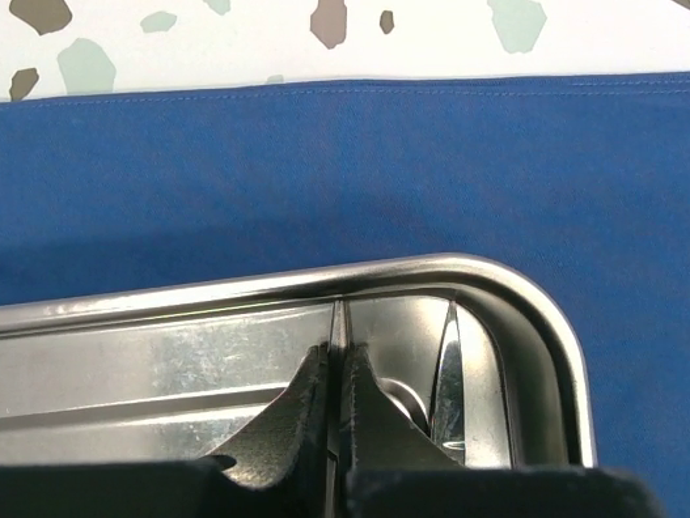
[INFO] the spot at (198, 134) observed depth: 157 mm
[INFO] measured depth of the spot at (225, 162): 155 mm
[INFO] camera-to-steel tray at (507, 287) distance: 127 mm
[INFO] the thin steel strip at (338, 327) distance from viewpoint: 152 mm
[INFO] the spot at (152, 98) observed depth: 159 mm
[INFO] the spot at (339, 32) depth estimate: 163 mm
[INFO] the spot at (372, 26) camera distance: 162 mm
